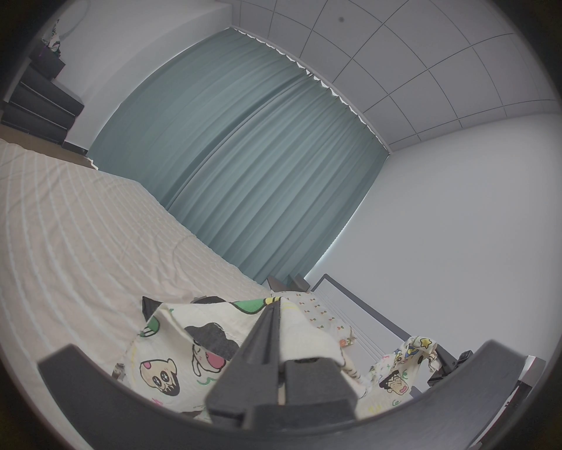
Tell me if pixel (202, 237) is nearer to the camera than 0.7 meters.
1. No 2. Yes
1
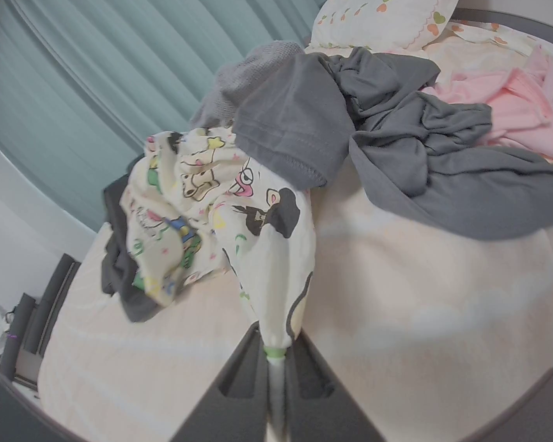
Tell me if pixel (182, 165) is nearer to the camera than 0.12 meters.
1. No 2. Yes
1
